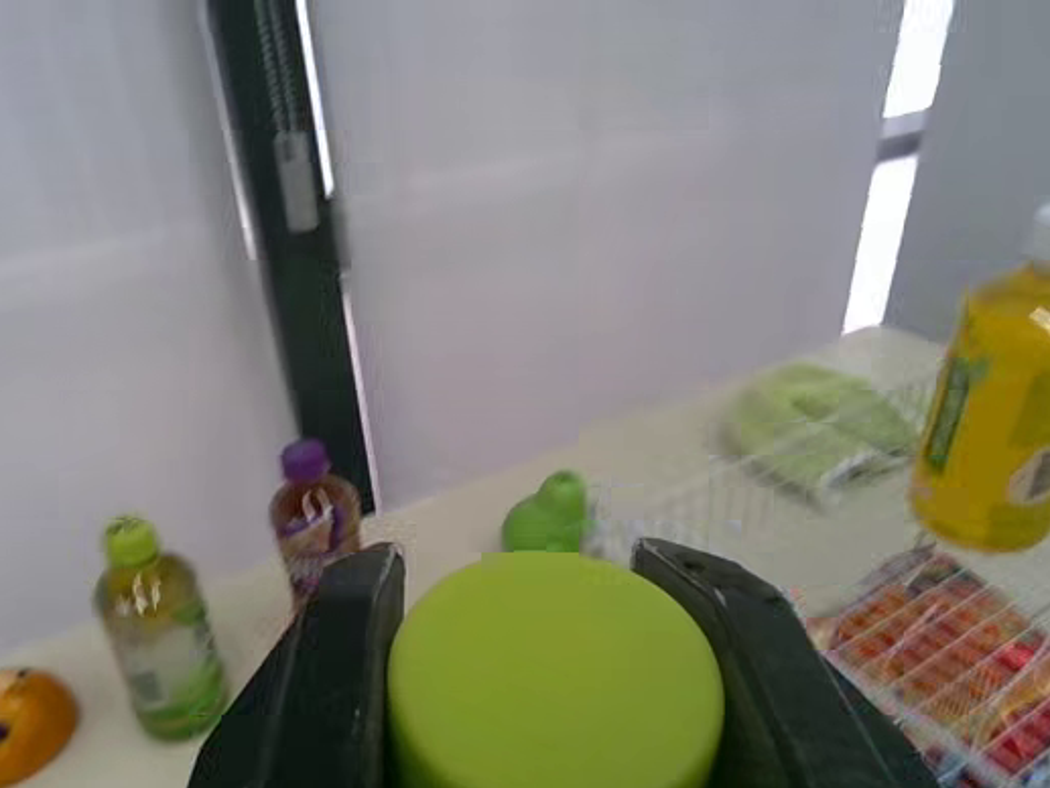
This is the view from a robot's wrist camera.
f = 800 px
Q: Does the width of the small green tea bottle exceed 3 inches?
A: no
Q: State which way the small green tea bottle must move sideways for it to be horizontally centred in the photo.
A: right
